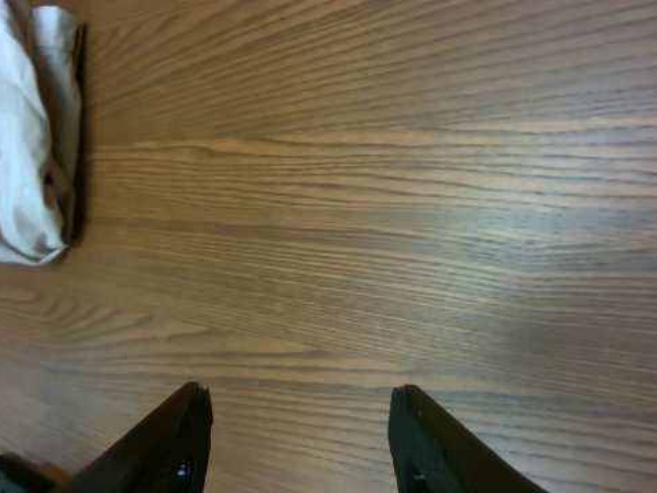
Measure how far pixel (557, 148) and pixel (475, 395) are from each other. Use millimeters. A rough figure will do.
approximately 161 millimeters
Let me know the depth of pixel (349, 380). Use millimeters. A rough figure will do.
approximately 327 millimeters
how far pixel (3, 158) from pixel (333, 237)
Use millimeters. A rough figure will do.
approximately 330 millimeters
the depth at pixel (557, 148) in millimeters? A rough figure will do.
approximately 273 millimeters
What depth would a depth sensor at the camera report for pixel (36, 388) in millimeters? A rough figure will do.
approximately 486 millimeters
